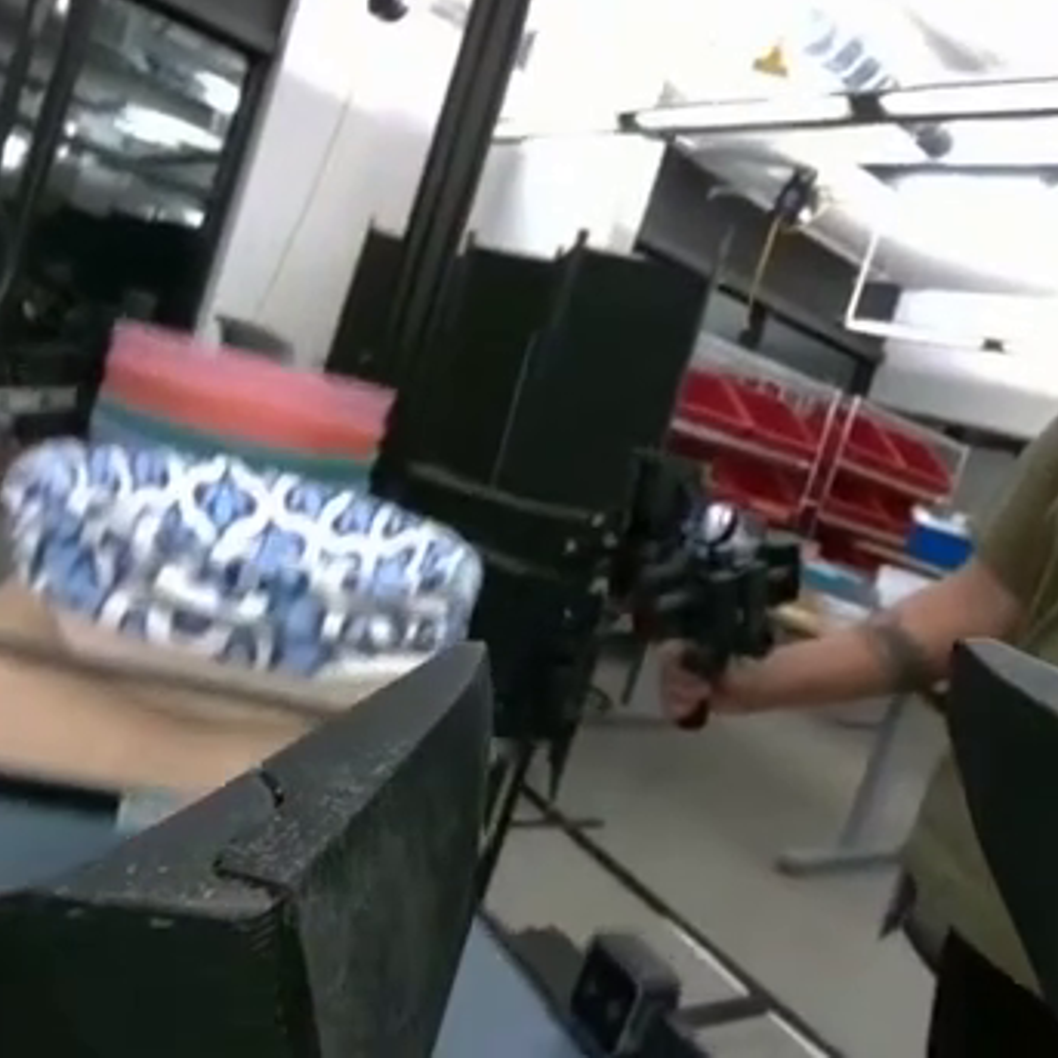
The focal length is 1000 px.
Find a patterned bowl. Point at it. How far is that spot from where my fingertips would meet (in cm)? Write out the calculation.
Where the fingertips would meet: at (722, 687), depth ~ 11.0 cm
Patterned bowl: at (226, 562), depth ~ 32.9 cm
Forward = object depth - fingertip depth = 32.9 - 11.0 = 21.9 cm
Right of the fingertips ~ -14.3 cm
Down from the fingertips ~ -0.3 cm
Straight-line distance = sqrt(forward**2 + right**2 + down**2) = sqrt(21.9**2 + (-14.3)**2 + (-0.3)**2) = 26.2 cm
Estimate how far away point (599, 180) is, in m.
5.141
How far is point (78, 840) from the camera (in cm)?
29.8
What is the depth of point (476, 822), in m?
0.096
